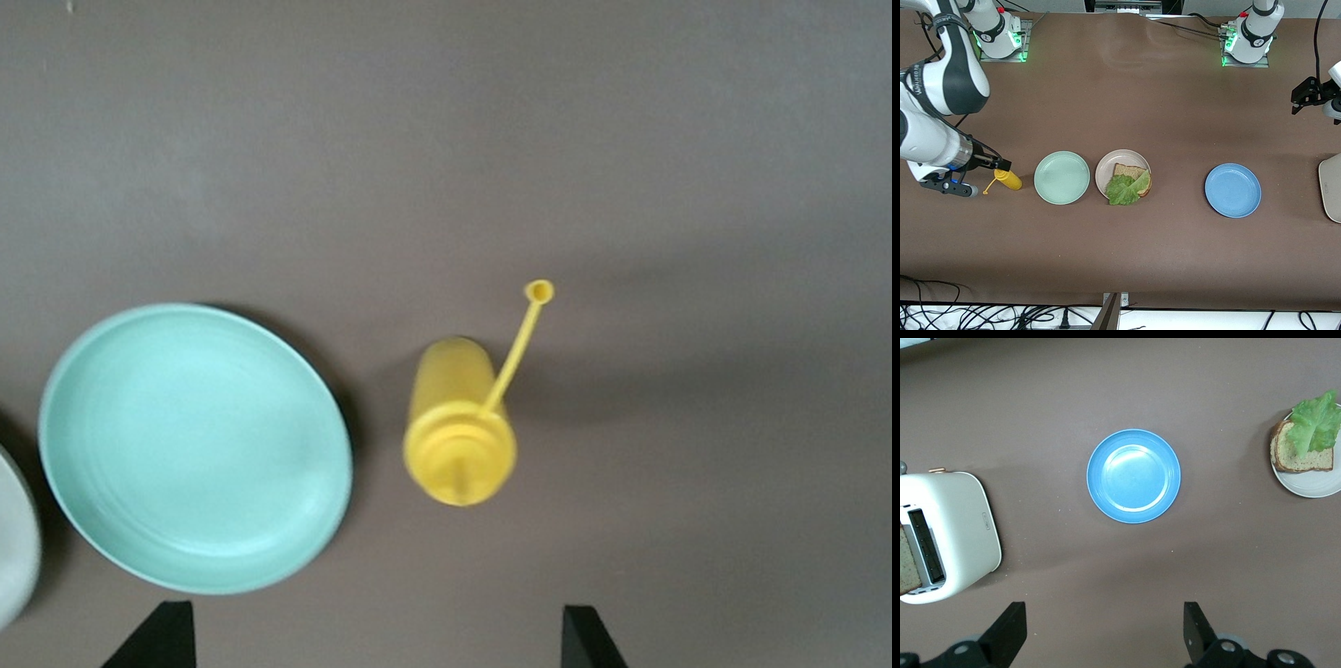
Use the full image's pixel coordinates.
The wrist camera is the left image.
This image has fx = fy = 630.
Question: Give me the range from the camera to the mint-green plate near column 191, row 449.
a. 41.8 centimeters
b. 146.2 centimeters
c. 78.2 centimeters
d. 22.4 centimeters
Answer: a

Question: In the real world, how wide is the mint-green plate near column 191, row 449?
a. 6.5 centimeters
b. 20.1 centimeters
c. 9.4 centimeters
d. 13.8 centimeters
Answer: b

